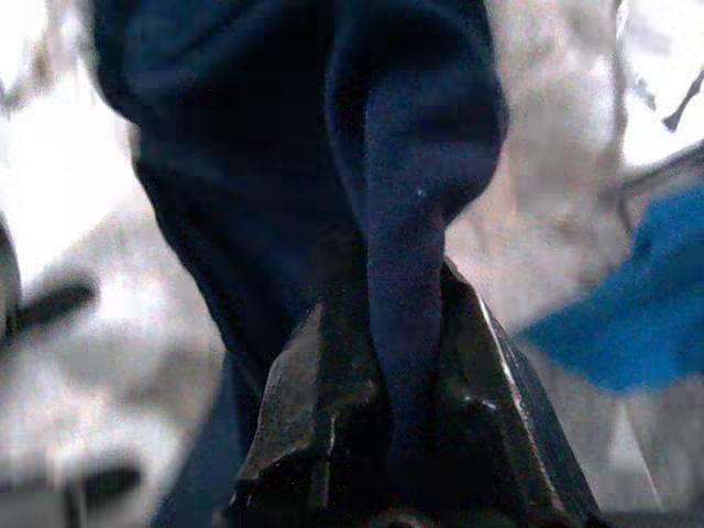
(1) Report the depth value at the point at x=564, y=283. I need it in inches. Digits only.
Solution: 38.5
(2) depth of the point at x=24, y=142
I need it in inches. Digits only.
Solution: 29.7
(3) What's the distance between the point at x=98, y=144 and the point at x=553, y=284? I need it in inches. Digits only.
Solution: 37.0
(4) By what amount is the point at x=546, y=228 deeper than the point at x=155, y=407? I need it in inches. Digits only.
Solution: 14.1
